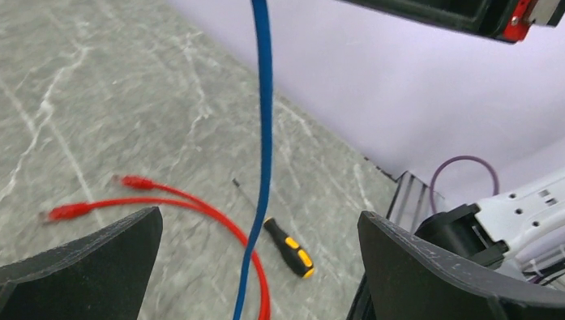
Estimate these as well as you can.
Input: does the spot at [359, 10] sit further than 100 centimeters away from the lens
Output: no
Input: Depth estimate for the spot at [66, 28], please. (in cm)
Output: 51.7 centimeters
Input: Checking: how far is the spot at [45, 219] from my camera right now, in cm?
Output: 31.8 centimeters
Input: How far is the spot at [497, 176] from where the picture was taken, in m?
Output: 0.625 meters
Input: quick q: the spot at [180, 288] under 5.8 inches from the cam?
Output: no
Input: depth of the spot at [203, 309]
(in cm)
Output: 33.1 centimeters
